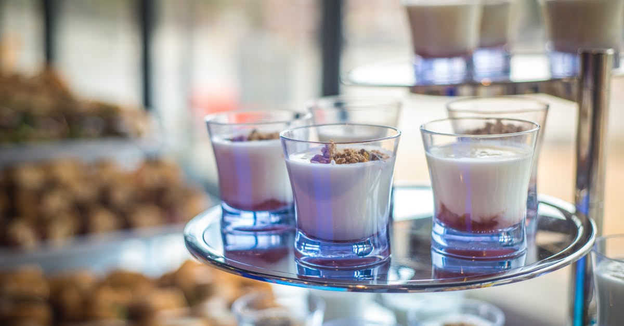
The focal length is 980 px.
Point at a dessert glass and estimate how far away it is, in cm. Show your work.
Pixel: (341, 193)
Edges: (339, 124), (342, 266)
Apparent size = √((342 − 339)² + (266 − 124)²) = 142 px
Actual size ≈ 7.9 cm
Distance = focal length × actual size / apparent size = 980 × 7.9 / 142 = 54.5 cm
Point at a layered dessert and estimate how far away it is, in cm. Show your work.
Pixel: (479, 185)
Edges: (431, 183), (528, 186)
Apparent size = √((528 − 431)² + (186 − 183)²) = 97 px
Actual size ≈ 5.4 cm
Distance = focal length × actual size / apparent size = 980 × 5.4 / 97 = 54.6 cm
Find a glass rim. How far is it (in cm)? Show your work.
Pixel: (480, 118)
Edges: (420, 128), (540, 127)
Apparent size = √((540 − 420)² + (128 − 127)²) = 120 px
Actual size ≈ 6.7 cm
Distance = focal length × actual size / apparent size = 980 × 6.7 / 120 = 54.7 cm
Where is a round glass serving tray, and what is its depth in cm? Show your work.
Pixel: (405, 258)
Edges: (193, 255), (593, 242)
Apparent size = √((593 − 193)² + (255 − 242)²) = 400 px
Actual size ≈ 22.6 cm
Distance = focal length × actual size / apparent size = 980 × 22.6 / 400 = 55.4 cm
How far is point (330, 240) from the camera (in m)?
0.547
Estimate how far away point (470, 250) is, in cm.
54.7
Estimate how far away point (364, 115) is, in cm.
65.4
